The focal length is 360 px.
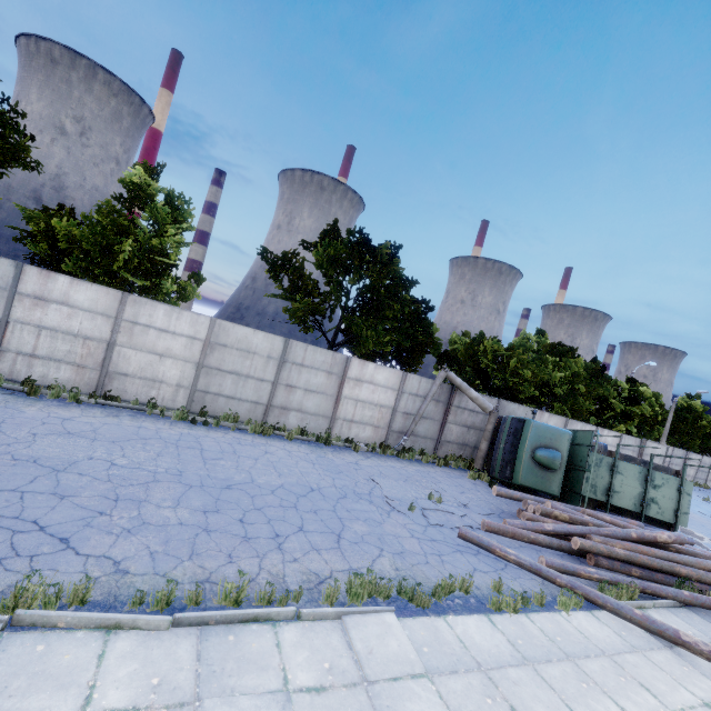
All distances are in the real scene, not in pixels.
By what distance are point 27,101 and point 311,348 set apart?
3683 inches

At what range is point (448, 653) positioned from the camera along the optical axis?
5.38 meters

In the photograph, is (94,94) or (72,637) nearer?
(72,637)

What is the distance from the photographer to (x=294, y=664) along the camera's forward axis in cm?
446

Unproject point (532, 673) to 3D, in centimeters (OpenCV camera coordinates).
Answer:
(272, 489, 546)

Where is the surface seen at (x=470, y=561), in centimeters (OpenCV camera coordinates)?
(271, 486, 839)

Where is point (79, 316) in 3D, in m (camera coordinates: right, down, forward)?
(-9.20, -1.31, 11.84)

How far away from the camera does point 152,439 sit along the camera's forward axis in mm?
10094

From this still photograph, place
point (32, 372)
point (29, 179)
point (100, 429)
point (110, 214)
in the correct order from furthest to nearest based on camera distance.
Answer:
point (29, 179) > point (110, 214) > point (32, 372) > point (100, 429)

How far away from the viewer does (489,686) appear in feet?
16.4

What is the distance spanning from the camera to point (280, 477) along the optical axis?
10.1m

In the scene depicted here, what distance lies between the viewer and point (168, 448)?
9.80m

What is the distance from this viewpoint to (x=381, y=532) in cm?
853

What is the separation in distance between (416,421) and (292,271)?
9.25m

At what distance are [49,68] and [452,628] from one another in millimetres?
103870

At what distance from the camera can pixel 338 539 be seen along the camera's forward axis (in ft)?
25.2

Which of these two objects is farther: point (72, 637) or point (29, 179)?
point (29, 179)

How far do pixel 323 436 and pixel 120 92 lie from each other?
310 feet

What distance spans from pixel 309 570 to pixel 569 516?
9.20 m

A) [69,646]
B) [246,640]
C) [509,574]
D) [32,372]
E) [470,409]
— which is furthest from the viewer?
[470,409]

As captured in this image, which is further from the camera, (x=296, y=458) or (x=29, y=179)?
(x=29, y=179)

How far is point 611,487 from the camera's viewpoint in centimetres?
1603

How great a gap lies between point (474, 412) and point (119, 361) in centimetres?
1582
